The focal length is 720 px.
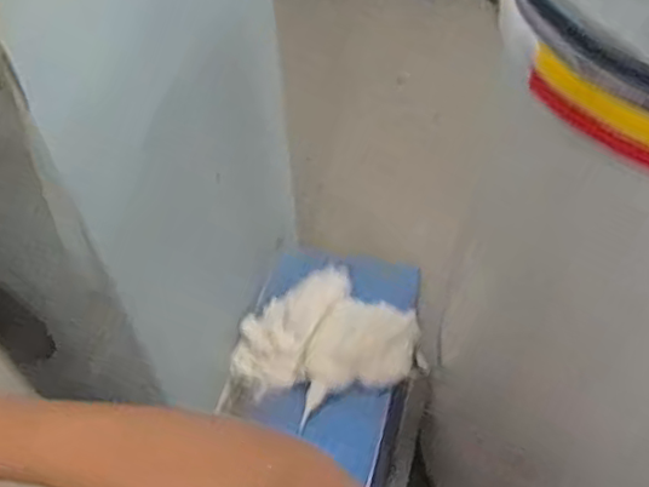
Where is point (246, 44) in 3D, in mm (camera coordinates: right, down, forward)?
(-110, -271, 1059)

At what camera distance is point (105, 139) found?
821mm

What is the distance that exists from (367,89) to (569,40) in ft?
5.554

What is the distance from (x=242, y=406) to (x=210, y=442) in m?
0.885

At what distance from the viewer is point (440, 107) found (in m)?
2.196

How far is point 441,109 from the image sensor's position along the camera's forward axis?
2.190 metres

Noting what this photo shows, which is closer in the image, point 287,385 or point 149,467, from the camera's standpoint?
point 149,467

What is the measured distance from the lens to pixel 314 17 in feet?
8.453

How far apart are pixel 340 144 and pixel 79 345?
1.467 metres

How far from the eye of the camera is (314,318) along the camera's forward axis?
48.60 inches

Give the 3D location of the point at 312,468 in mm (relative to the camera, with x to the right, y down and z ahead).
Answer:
(-6, 112, 345)

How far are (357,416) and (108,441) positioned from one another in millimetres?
818

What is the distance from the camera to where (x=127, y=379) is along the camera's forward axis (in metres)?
0.886

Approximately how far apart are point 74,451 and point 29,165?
35.7 cm

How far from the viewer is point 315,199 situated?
2126 mm

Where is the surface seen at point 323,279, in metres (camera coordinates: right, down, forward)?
(-0.002, 0.067, 1.255)

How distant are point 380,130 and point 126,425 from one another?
73.63 inches

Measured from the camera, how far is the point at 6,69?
2.015ft

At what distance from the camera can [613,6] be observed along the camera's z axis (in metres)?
0.763
